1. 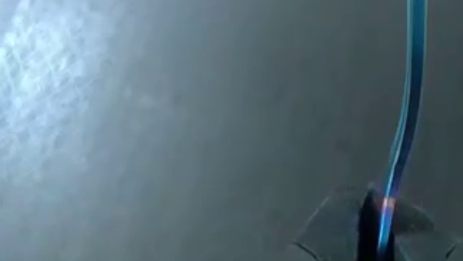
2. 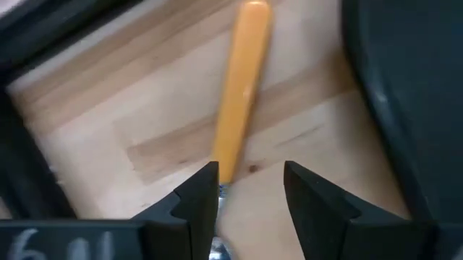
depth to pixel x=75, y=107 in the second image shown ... 14 centimeters
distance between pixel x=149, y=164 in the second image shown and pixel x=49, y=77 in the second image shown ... 8 centimeters
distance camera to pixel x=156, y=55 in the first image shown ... 26 centimeters
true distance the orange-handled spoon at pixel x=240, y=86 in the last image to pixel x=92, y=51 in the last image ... 9 centimeters
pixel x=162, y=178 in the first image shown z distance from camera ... 23 centimeters
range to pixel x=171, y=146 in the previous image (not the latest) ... 24 centimeters
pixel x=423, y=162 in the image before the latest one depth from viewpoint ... 18 centimeters
